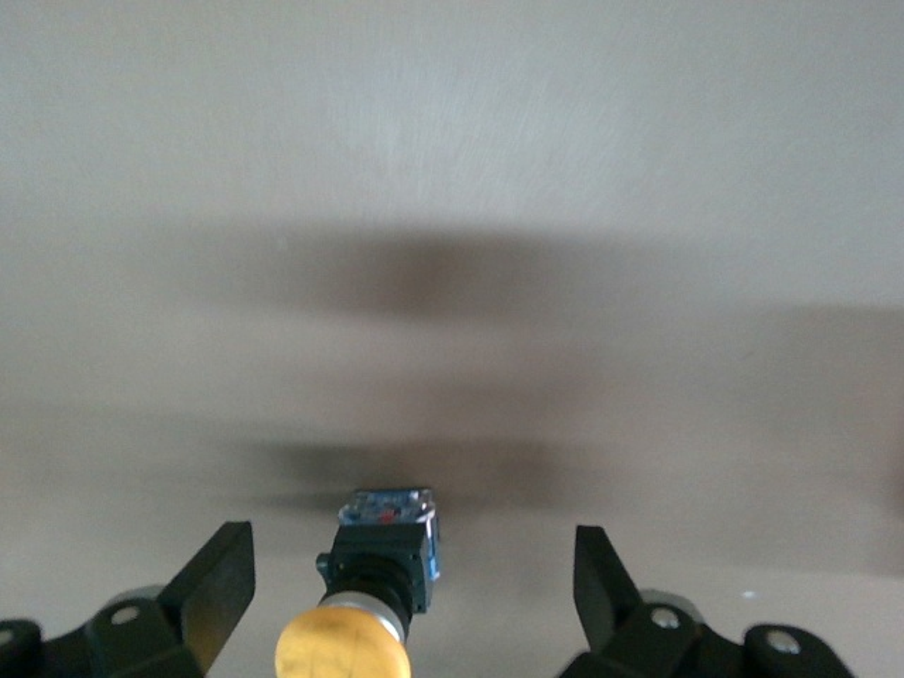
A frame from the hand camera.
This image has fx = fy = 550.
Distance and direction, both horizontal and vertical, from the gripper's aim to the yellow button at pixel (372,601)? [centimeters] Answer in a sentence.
To point right at the yellow button at pixel (372,601), I need to shift 1.3 centimeters left and 1.5 centimeters down.

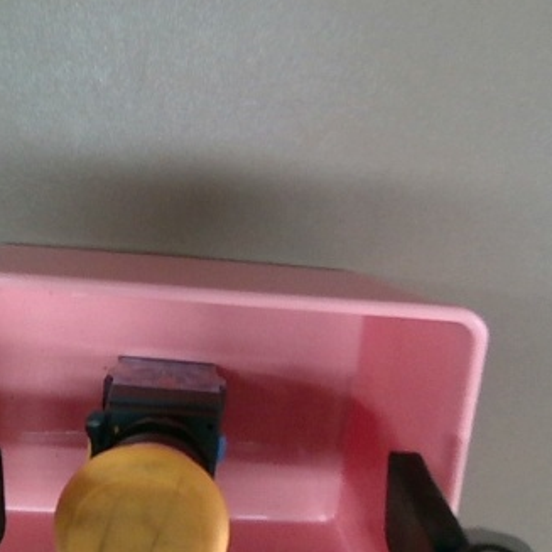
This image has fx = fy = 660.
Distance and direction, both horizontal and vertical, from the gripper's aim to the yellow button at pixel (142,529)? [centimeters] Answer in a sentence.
To point right at the yellow button at pixel (142,529), I need to shift 1.1 centimeters left and 0.2 centimeters down.

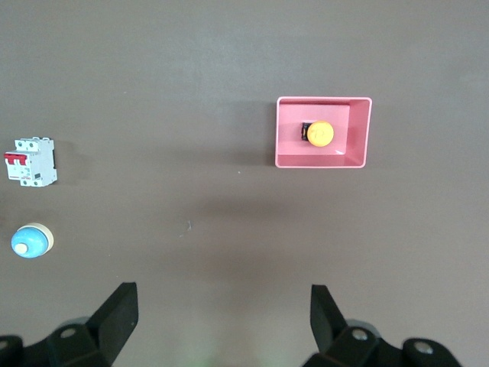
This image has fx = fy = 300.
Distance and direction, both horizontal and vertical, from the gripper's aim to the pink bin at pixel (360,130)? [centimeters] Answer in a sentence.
To point right at the pink bin at pixel (360,130), I need to shift 19.9 centimeters right and 11.1 centimeters up.

